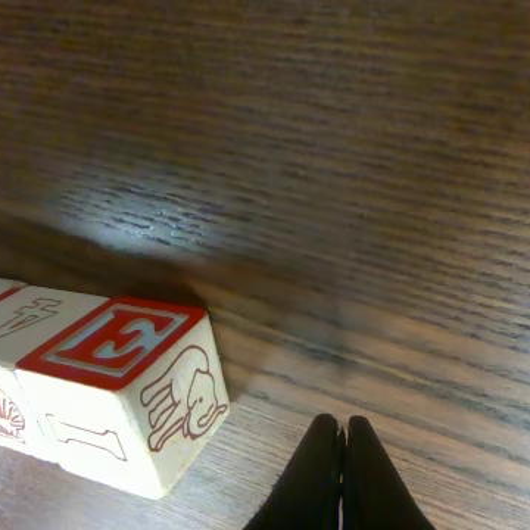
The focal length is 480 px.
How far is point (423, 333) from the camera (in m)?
0.096
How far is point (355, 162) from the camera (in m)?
0.085
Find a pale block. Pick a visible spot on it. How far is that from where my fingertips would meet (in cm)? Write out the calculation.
Where the fingertips would meet: at (337, 438), depth: about 9.5 cm
Pale block: at (122, 383), depth: about 9.2 cm
Forward = object depth - fingertip depth = 9.2 - 9.5 = -0.3 cm
Right of the fingertips: about -4.2 cm
Down from the fingertips: about -1.2 cm
Distance = sqrt(forward^2 + right^2 + down^2) = sqrt((-0.3)^2 + (-4.2)^2 + (-1.2)^2) = 4.4 cm
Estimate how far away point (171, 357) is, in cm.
10.1
